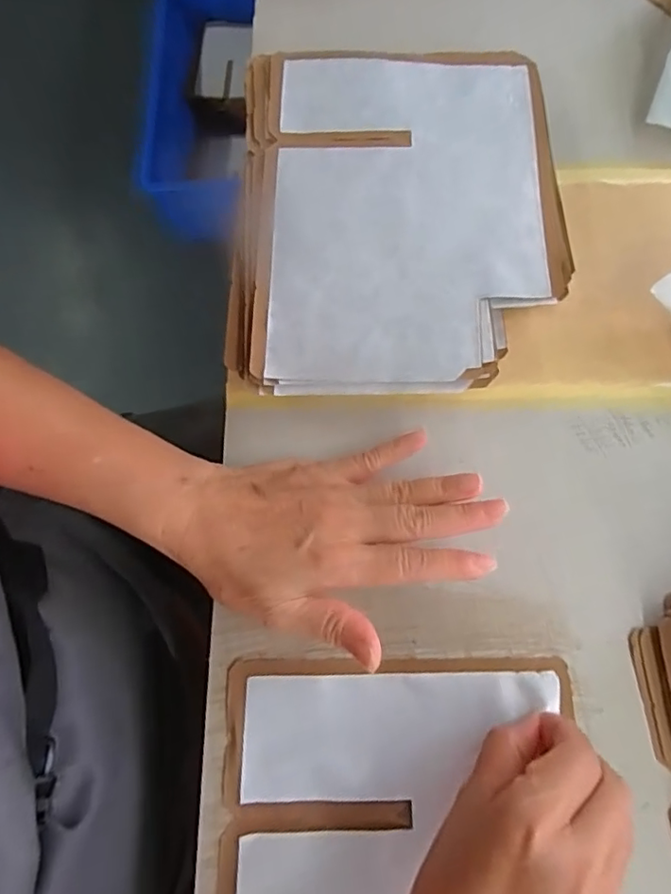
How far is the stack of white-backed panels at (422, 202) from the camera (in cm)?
37.8
